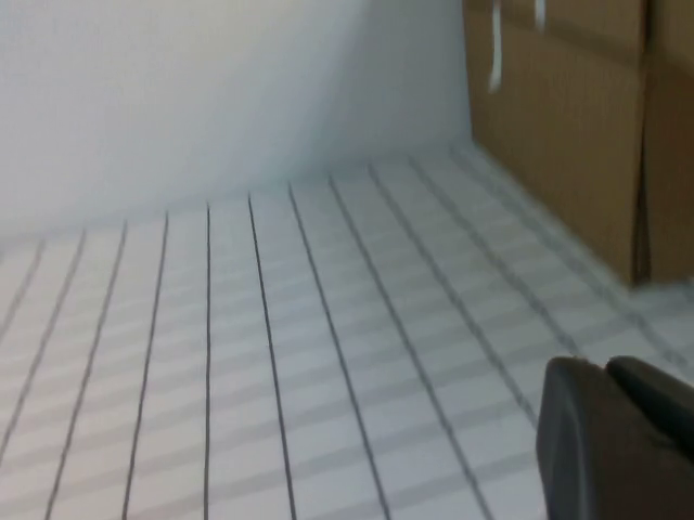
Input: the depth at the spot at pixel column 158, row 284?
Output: About 25.7 inches
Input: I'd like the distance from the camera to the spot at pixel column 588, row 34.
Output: About 18.1 inches
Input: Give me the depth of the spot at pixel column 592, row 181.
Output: About 20.0 inches
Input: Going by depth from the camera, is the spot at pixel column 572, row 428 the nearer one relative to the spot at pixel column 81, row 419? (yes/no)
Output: Yes
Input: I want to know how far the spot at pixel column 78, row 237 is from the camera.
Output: About 31.5 inches
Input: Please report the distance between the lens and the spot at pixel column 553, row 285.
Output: About 20.4 inches
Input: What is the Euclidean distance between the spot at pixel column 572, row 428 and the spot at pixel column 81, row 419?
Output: About 17.9 inches
